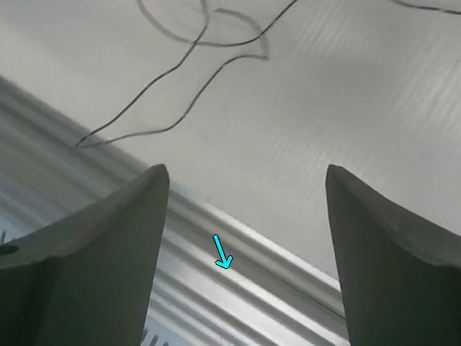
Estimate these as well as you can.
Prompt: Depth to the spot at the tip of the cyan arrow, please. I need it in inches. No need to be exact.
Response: 13 in.

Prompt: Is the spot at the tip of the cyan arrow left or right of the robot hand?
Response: Left.

